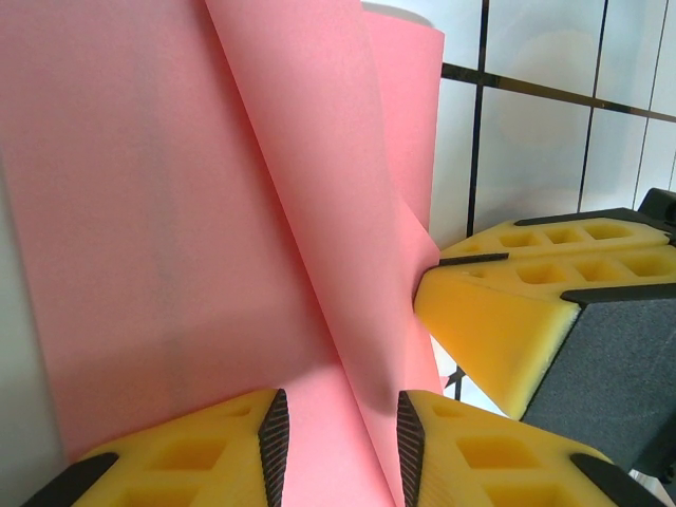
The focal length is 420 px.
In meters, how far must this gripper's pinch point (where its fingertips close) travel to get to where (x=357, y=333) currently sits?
0.017

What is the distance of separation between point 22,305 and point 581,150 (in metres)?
0.215

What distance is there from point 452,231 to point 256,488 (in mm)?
93

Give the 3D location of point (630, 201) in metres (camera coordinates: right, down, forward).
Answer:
(0.187, -0.035, 0.263)

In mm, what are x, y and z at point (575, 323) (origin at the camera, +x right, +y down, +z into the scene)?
(52, 15, 90)

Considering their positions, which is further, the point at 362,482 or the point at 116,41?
the point at 362,482

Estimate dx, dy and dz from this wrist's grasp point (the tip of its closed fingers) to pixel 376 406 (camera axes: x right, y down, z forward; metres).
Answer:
(0.009, 0.006, 0.017)

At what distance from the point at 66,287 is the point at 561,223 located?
129 mm

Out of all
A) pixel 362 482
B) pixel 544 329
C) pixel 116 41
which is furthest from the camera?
pixel 362 482

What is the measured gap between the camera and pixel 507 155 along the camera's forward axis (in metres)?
0.146

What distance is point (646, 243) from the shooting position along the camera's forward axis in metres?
0.108

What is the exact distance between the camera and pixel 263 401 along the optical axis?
0.082m

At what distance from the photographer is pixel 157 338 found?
0.074 m

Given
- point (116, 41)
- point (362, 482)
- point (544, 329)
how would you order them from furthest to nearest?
point (362, 482) → point (544, 329) → point (116, 41)

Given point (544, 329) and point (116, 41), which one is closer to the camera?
point (116, 41)

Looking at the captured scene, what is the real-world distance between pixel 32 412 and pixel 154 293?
0.080ft

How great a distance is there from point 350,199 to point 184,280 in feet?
0.118

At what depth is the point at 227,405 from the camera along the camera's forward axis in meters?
0.080

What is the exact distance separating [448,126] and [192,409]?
0.322 feet

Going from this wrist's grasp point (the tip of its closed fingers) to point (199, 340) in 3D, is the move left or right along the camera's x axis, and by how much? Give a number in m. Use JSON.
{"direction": "left", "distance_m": 0.027}

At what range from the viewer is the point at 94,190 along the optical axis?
2.48 inches

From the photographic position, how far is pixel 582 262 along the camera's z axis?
0.346 ft

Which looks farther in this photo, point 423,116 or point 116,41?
point 423,116

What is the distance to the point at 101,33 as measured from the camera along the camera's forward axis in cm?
6.0

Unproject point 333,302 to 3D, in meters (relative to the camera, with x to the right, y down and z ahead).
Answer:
(-0.001, 0.011, 0.096)

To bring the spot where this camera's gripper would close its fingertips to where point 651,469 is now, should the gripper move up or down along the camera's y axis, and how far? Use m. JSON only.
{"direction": "down", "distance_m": 0.022}

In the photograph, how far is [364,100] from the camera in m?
0.083
